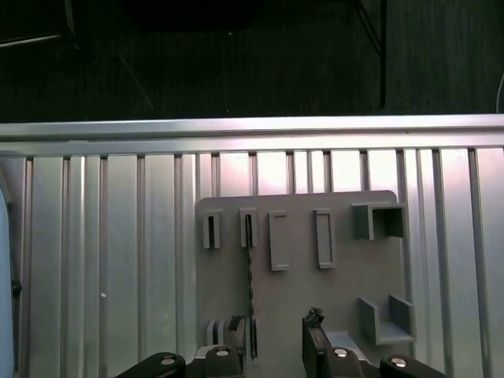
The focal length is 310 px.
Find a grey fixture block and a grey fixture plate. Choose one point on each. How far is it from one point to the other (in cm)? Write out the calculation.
Grey fixture block: pixel (396, 330), depth ≈ 29.3 cm
Grey fixture plate: pixel (317, 265), depth ≈ 31.9 cm
Offset in the image plane ≈ 8.9 cm
Depth offset = 31.9 − 29.3 = 2.6 cm
Distance = √(offset in the image plane² + depth offset²) = √(8.9² + 2.6²) = 9.3 cm
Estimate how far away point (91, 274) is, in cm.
32.1
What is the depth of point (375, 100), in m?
1.134
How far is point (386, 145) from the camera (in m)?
0.335
